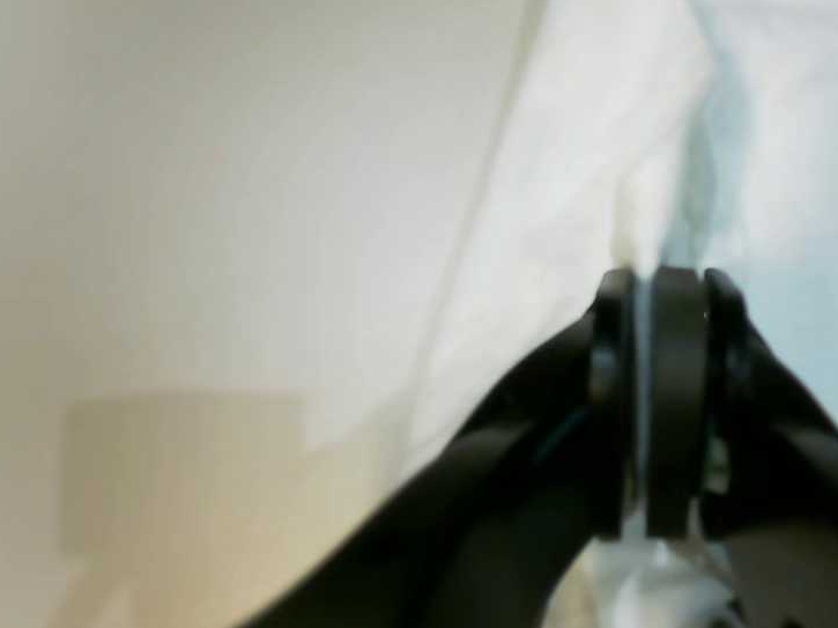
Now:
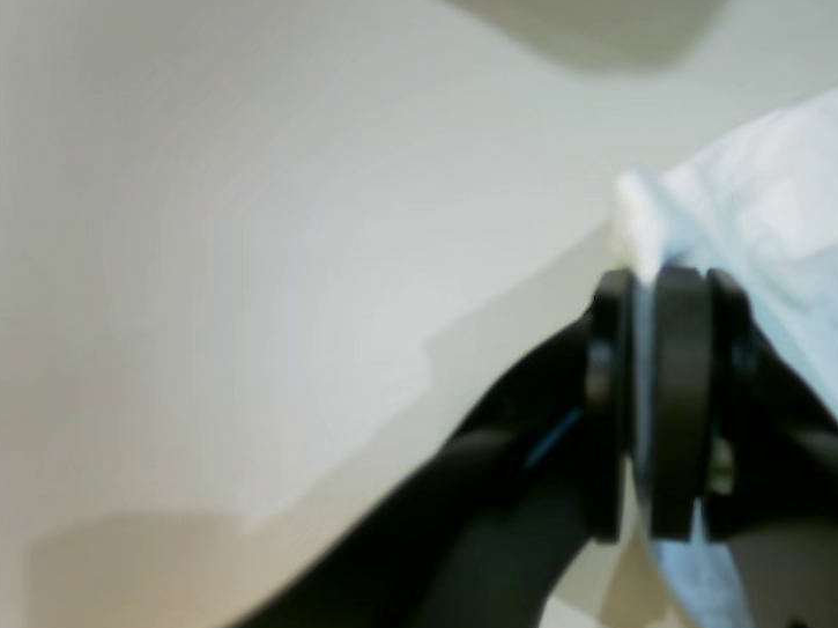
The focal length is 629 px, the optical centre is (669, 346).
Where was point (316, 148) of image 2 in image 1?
[368, 75]
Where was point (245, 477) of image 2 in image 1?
[286, 476]
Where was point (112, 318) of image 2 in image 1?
[128, 277]
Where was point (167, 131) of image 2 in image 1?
[190, 45]
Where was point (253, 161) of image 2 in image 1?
[294, 88]
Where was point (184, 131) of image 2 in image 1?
[211, 46]
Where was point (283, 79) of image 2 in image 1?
out of view
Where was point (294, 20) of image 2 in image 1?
out of view
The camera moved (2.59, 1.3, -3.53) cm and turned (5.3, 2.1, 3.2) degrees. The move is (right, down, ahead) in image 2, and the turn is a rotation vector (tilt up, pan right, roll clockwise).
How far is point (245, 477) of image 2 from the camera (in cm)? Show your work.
In image 1: (286, 476)
Lens distortion: small
Corrected for the turn = (286, 476) rotated by (-5.3, -2.1, -3.2) degrees = (253, 565)
Parallax in y = 565 - 477 = 88 px
Pixels from centre = 565 - 346 = 219 px
Depth = (focal length * move down - pixels from centre * move ahead) / parallax = (629 * 1.3 - 219 * (-3.53)) / 88 = (817.7 - (-773.07)) / 88 = 1590.77 / 88 = 18.1 cm
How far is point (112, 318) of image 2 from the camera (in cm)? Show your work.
In image 1: (128, 277)
Lens distortion: small
Corrected for the turn = (128, 277) rotated by (-5.3, -2.1, -3.2) degrees = (87, 366)
Parallax in y = 366 - 318 = 48 px
Pixels from centre = 366 - 346 = 20 px
Depth = (focal length * move down - pixels from centre * move ahead) / parallax = (629 * 1.3 - 20 * (-3.53)) / 48 = (817.7 - (-70.6)) / 48 = 888.3 / 48 = 18.5 cm
